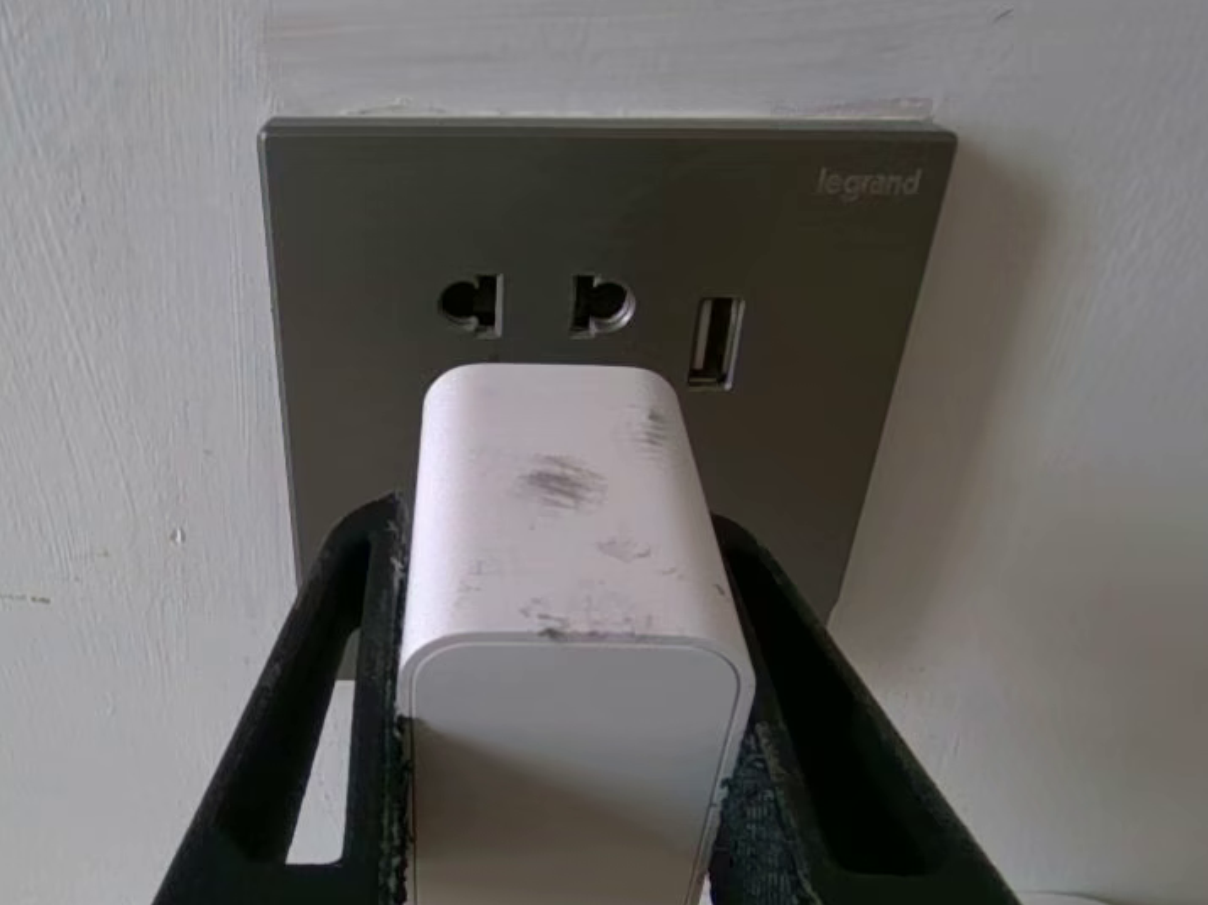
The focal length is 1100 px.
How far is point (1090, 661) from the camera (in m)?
0.186
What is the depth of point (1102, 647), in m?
0.184
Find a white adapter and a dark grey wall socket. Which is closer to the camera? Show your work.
White adapter: pixel (571, 640), depth ≈ 8.8 cm
Dark grey wall socket: pixel (801, 303), depth ≈ 14.5 cm
Comparison: 8.8 < 14.5
Answer: white adapter
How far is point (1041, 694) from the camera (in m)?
0.190
